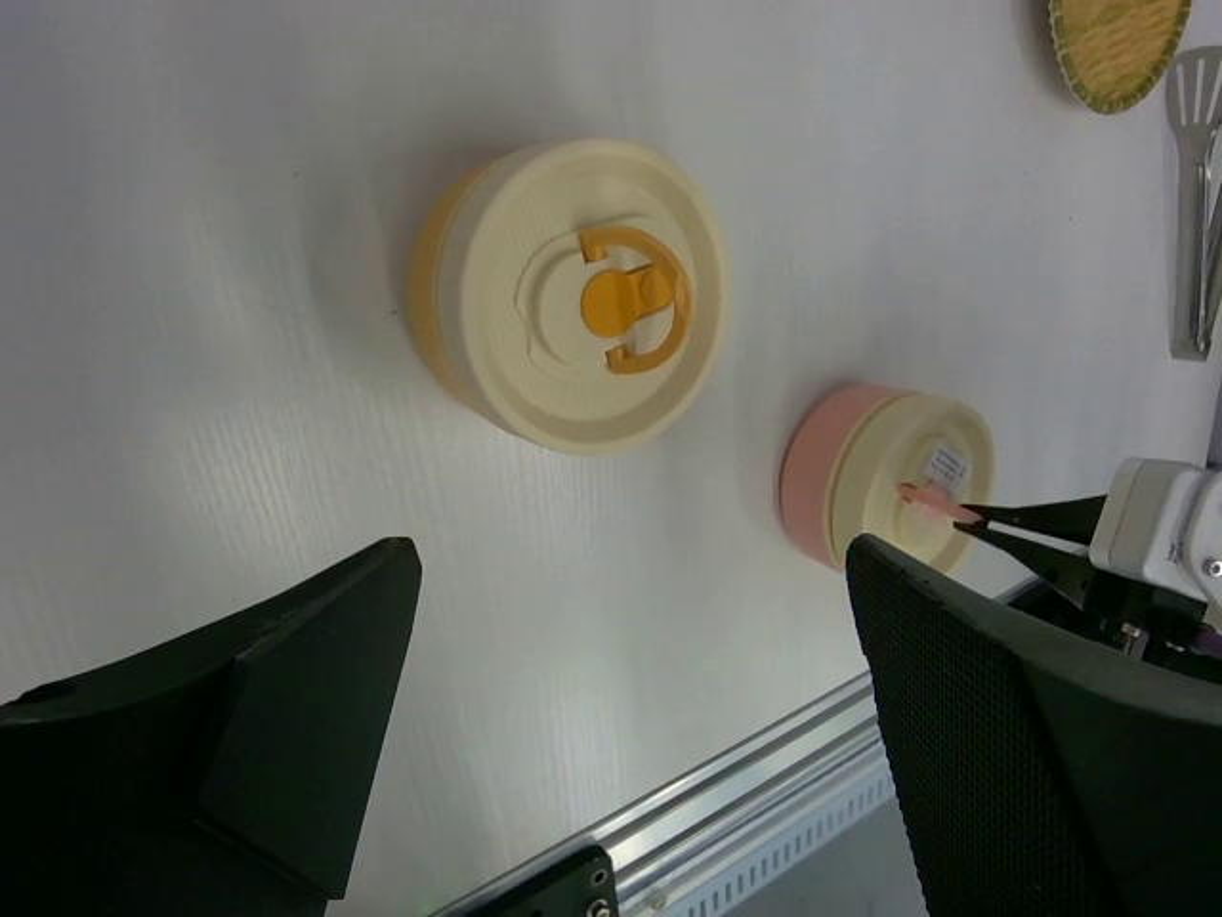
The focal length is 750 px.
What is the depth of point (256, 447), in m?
0.28
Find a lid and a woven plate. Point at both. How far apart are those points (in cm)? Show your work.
Lid: pixel (583, 258), depth ≈ 26.6 cm
Woven plate: pixel (1114, 42), depth ≈ 50.1 cm
Gap across the image ≈ 40.7 cm
Depth gap = 50.1 − 26.6 = 23.5 cm
Straight-line distance = √(gap across the image² + depth gap²) = √(40.7² + 23.5²) = 47.0 cm
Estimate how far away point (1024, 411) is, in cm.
56.9
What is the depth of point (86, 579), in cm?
26.1
